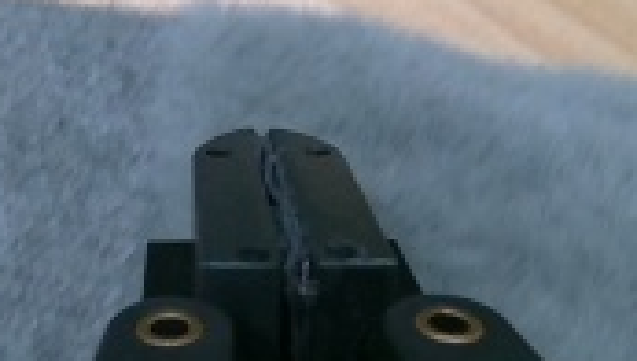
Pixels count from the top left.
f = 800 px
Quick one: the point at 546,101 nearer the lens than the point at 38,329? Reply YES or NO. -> NO
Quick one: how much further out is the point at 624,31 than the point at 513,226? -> 4 cm
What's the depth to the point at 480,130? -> 14 cm
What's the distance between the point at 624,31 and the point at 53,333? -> 13 cm
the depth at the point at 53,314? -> 11 cm
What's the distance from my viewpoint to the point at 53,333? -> 11 cm
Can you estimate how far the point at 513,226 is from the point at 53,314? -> 7 cm
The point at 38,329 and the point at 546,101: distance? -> 9 cm
